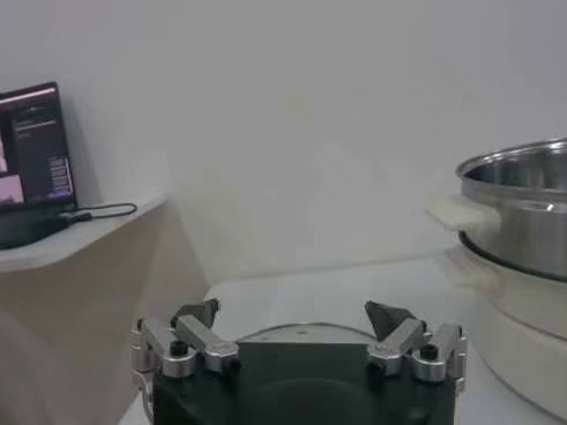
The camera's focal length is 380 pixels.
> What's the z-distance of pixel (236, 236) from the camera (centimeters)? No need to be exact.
78 cm
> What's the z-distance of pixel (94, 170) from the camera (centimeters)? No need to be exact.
79 cm
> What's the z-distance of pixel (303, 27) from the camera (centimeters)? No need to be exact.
67 cm
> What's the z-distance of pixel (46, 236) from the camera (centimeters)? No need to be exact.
54 cm
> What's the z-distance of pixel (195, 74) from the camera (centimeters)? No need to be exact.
72 cm
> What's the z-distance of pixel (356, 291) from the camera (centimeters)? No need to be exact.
66 cm
